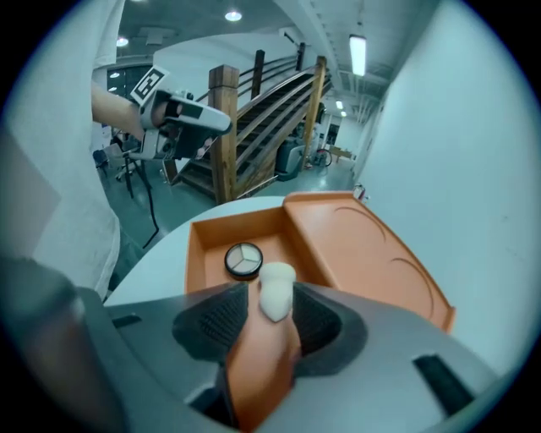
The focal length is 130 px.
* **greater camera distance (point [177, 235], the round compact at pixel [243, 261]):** point [177, 235]
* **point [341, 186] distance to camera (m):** 2.39
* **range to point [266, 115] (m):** 1.08
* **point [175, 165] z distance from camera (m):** 1.67
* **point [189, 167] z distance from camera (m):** 1.80
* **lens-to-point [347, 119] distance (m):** 3.13
